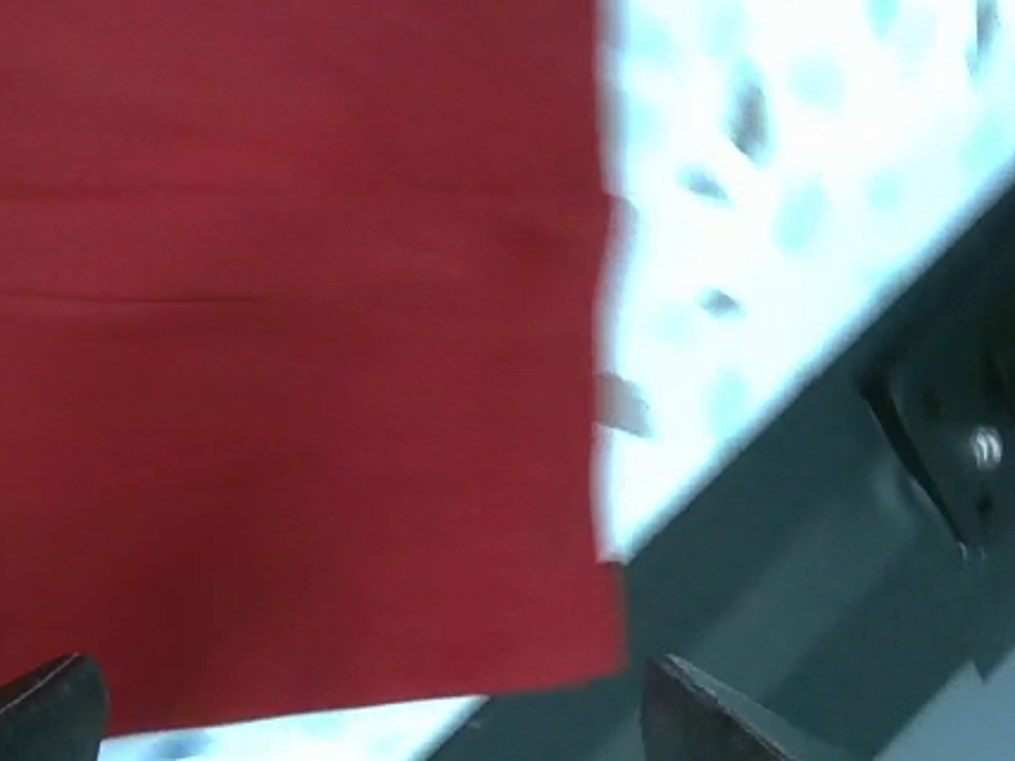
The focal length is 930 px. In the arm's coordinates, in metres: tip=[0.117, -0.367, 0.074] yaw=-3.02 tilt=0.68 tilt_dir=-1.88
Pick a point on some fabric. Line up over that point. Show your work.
Fabric: pixel (122, 298)
Where the gripper would land: (290, 571)
Error right in the picture ≈ -0.032 m
Error up in the picture ≈ 0.058 m
Picture right, in the arm's axes = (cos(yaw), sin(yaw)) = (cos(-3.02), sin(-3.02)) = (-0.993, -0.121)
Picture up, in the arm's axes = (-sin(yaw), cos(yaw)) = (0.121, -0.993)
Move = error right · picture right + error up · picture up = -0.032 · (-0.993, -0.121) + 0.058 · (0.121, -0.993) = (0.039, -0.054) m
Target = tip + move = (0.117, -0.367) + (0.039, -0.054) = (0.156, -0.421) m
Distance to move = √(0.039² + (-0.054)²) = 0.067 m
Lined up to begin with (within 0.02 m)? 0.067 ≥ 0.02, so no
